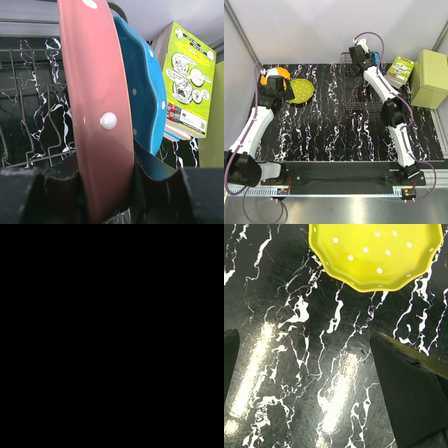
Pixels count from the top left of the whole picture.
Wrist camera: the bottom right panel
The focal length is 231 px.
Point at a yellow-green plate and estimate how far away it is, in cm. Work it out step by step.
Location: (375, 226)
Opposite edges: (308, 229), (441, 226)
Size in the image = √((441 − 308)² + (229 − 226)²) = 133 px
Actual size ≈ 19.2 cm
Depth = focal length × actual size / size in the image = 231 × 19.2 / 133 = 33.3 cm
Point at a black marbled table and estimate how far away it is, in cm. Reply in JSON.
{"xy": [265, 313], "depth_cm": 34.8}
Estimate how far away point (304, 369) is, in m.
0.342
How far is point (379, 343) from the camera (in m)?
0.137
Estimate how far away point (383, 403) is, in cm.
33.8
